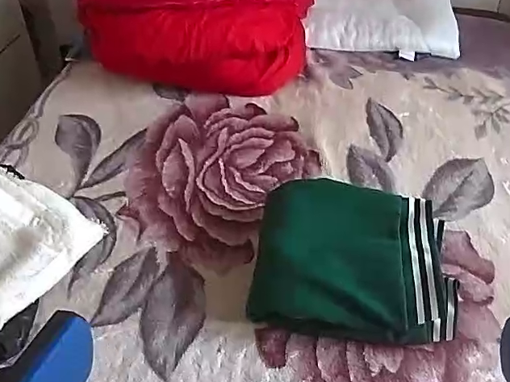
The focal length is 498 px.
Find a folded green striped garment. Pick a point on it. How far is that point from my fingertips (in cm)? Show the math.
Where the fingertips would meet: pixel (291, 298), depth ≈ 13.1 cm
Folded green striped garment: pixel (352, 262), depth ≈ 78.8 cm
Ahead = object depth - fingertip depth = 78.8 - 13.1 = 65.7 cm
Right of the fingertips ≈ 9.7 cm
Down from the fingertips ≈ 11.5 cm
Distance = √(ahead² + right² + down²) = √(65.7² + 9.7² + 11.5²) = 67.4 cm
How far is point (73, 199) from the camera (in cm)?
95.8
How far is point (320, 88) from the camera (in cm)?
125.0
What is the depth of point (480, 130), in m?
1.141
